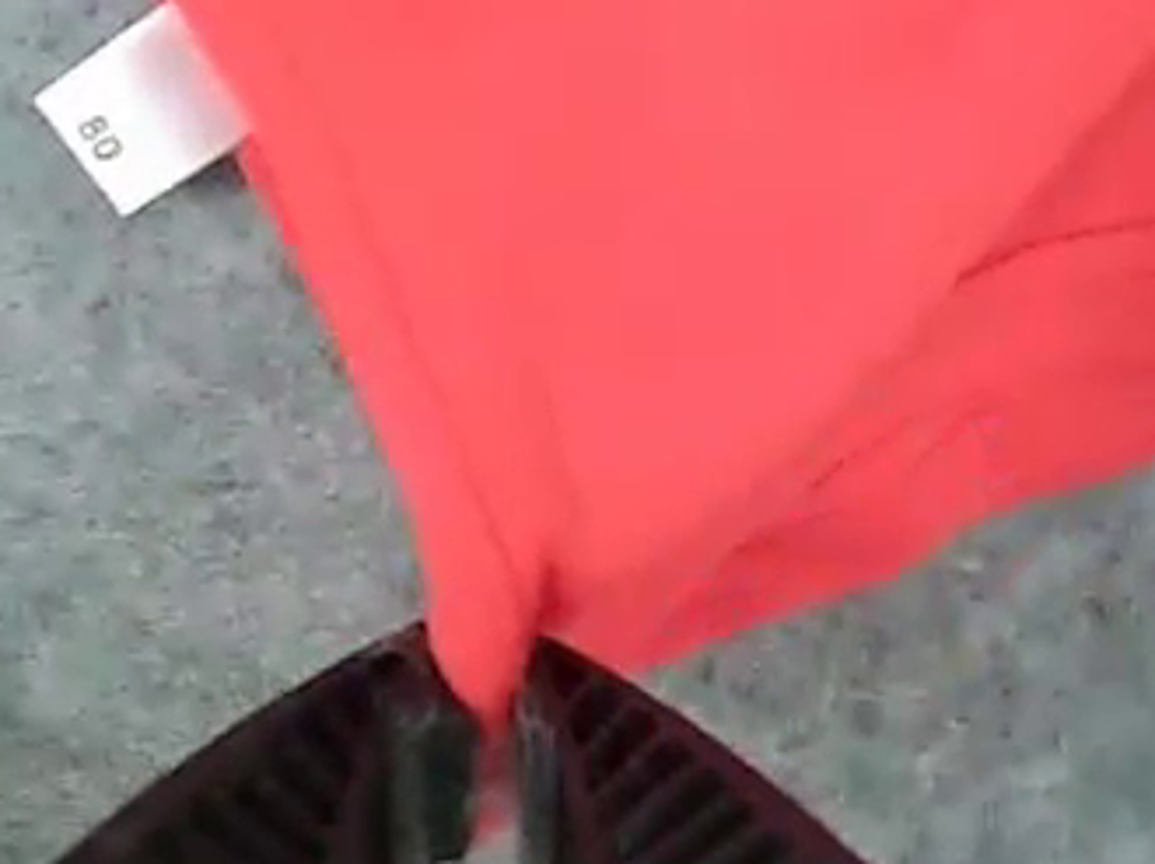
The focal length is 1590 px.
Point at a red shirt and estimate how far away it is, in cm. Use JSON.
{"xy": [845, 33], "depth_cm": 15.1}
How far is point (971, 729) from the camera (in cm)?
21.5
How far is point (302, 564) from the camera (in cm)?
19.0
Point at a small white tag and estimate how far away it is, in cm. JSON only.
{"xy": [127, 106], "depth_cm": 16.8}
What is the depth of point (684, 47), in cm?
14.9
